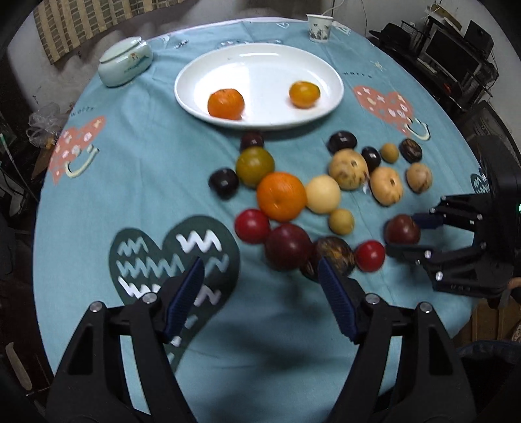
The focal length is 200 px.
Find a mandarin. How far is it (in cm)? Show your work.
Pixel: (281, 194)
Opposite edges: (263, 178), (299, 213)
Apparent size = √((299 − 263)² + (213 − 178)²) = 50 px
True size ≈ 4.4 cm
Depth = focal length × true size / apparent size = 200 × 4.4 / 50 = 17.6 cm
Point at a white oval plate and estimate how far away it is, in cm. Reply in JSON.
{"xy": [263, 71], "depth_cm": 29.4}
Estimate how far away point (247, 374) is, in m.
0.131
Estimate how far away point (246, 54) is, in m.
0.303
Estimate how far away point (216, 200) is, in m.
0.197
